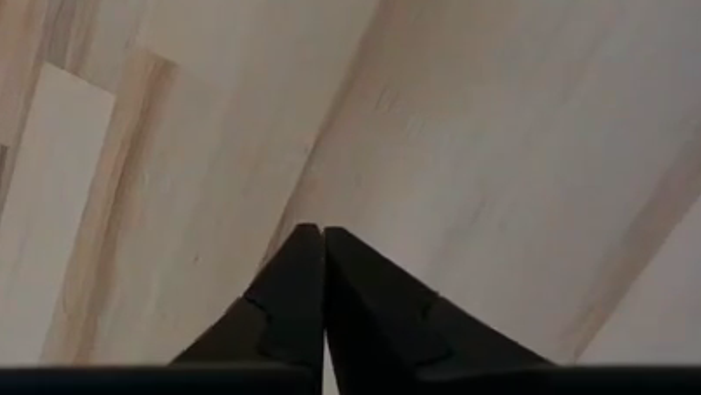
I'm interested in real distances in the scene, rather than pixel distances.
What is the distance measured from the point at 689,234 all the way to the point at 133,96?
0.236m

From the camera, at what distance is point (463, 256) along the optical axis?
0.821 ft

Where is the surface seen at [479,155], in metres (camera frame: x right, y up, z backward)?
(0.051, 0.017, -0.236)

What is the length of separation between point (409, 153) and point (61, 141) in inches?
6.58

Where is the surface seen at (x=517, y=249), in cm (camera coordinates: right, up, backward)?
(6.8, -2.1, -24.6)

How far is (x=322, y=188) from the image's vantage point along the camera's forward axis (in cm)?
24.9

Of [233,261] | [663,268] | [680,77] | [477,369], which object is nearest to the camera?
[477,369]

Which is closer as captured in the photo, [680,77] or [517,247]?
[680,77]

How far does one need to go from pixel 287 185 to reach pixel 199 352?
19.1cm

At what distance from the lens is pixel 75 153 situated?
0.260 m

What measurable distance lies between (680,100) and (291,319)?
20.3cm

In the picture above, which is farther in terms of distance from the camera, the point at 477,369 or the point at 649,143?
the point at 649,143

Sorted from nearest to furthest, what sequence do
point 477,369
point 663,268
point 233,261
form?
point 477,369, point 663,268, point 233,261

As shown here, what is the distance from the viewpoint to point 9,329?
0.301m

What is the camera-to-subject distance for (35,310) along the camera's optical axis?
29.4 cm

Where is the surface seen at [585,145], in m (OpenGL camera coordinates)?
(0.089, 0.021, -0.229)

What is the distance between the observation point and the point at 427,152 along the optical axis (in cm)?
23.8

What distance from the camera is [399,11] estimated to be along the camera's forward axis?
0.221 metres

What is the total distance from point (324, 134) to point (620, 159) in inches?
4.51

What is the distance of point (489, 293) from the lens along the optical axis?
0.832ft

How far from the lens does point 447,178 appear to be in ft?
0.788

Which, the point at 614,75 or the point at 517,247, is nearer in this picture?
the point at 614,75
